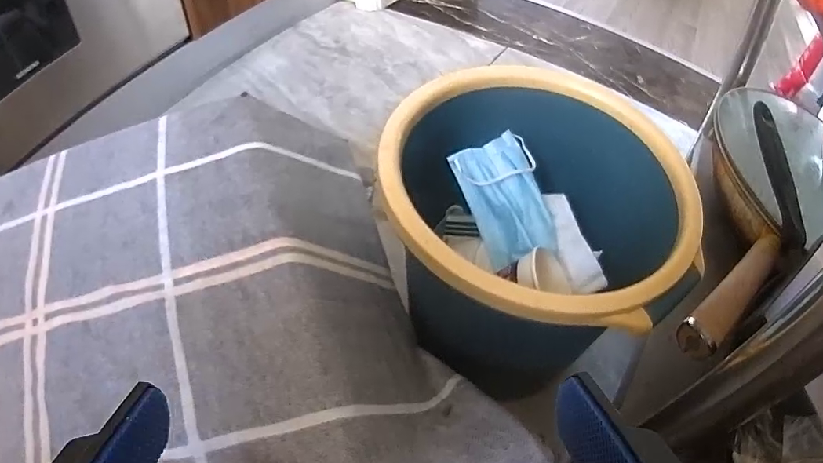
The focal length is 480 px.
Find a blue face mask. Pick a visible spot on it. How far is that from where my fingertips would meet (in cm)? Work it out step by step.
Where the fingertips would meet: at (369, 383), depth ≈ 12.9 cm
Blue face mask: at (492, 175), depth ≈ 41.7 cm
Ahead = object depth - fingertip depth = 41.7 - 12.9 = 28.8 cm
Right of the fingertips ≈ 11.2 cm
Down from the fingertips ≈ -10.3 cm
Straight-line distance = √(ahead² + right² + down²) = √(28.8² + 11.2² + (-10.3)²) = 32.6 cm
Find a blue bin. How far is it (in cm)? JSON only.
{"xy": [510, 338], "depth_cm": 33.1}
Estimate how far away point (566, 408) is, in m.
0.10
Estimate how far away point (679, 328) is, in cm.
29.9
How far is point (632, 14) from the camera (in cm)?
105.8
